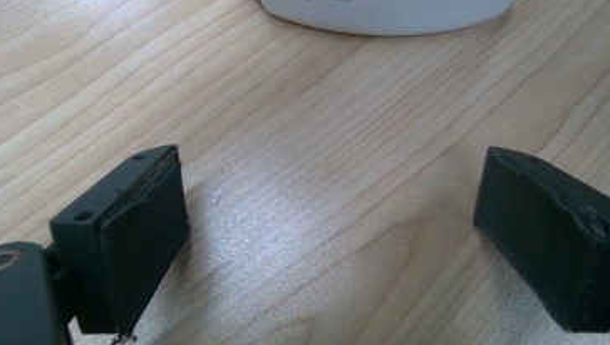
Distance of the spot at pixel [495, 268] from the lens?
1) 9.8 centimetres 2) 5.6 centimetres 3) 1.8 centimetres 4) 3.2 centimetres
1) 9.8 centimetres

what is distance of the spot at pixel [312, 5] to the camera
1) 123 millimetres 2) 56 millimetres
1) 123 millimetres

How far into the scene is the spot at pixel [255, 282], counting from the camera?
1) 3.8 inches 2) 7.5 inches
1) 3.8 inches

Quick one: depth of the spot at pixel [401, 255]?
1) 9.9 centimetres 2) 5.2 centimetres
1) 9.9 centimetres

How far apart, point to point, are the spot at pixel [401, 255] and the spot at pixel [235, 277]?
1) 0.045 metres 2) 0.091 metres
1) 0.045 metres

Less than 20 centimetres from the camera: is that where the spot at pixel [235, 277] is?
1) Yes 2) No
1) Yes

